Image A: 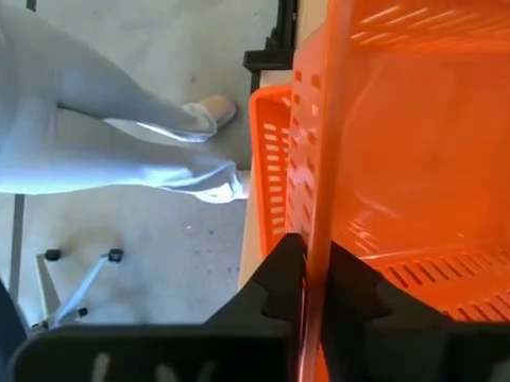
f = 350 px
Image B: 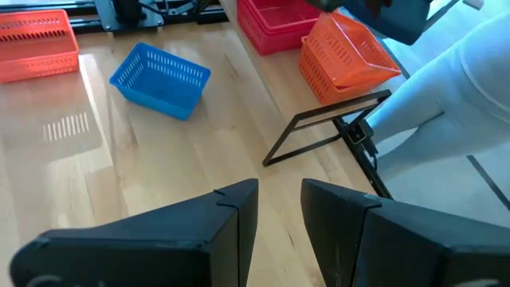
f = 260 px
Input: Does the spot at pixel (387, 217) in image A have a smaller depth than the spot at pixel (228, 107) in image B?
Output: Yep.
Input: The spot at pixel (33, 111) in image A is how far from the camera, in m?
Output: ~0.49 m.
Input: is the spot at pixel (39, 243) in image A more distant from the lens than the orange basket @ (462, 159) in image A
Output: Yep.
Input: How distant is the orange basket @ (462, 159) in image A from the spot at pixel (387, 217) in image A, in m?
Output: ~0.05 m.
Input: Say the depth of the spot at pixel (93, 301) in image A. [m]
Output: ~1.55 m.
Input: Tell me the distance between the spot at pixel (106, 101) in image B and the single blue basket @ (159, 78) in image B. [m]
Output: ~0.12 m.
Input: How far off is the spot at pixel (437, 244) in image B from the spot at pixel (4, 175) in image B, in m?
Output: ~0.57 m.
